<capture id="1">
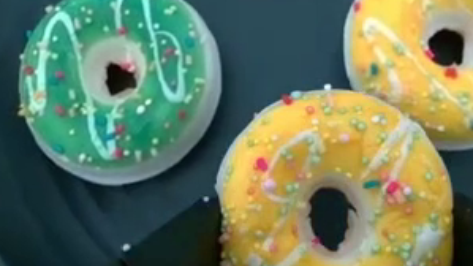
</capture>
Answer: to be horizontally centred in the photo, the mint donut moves right.
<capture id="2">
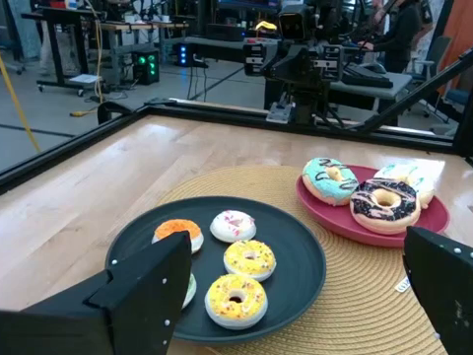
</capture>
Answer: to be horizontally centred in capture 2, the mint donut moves left.
